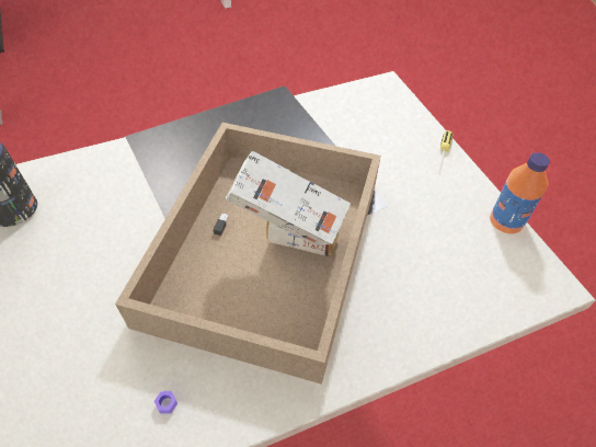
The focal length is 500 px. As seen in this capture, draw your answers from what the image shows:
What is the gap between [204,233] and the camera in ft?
2.82

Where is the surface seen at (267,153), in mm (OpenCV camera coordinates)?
(-57, -131, 942)

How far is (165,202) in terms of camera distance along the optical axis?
90.8 cm

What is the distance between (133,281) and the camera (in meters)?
0.72

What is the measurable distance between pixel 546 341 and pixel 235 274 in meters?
1.35

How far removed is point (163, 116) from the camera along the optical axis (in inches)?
95.05

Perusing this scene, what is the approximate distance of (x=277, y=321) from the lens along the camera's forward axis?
758mm

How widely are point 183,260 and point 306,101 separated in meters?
0.47

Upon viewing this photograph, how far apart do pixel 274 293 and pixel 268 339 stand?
134 millimetres

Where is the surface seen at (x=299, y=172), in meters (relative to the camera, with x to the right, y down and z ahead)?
(0.003, -0.097, 0.954)

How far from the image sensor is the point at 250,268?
0.82m

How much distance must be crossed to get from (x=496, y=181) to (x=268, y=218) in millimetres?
1703

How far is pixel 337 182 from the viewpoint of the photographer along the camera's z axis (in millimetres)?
939

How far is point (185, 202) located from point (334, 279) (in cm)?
27.4

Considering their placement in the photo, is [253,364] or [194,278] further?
[194,278]

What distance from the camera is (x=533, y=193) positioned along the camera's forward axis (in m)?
0.79

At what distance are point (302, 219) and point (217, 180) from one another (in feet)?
0.98

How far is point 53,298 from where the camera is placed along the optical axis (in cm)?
78.2

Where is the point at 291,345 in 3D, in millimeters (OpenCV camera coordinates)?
(-8, 161, 657)
